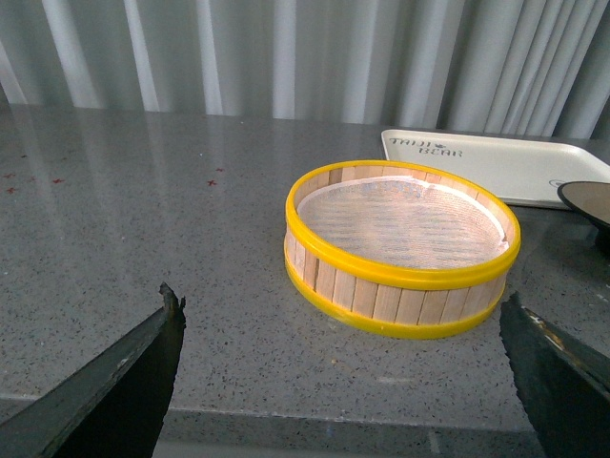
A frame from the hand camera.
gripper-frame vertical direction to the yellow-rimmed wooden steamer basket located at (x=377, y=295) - Down
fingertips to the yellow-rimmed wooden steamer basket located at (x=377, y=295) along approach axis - 14.6 centimeters
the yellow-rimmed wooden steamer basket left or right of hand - Right
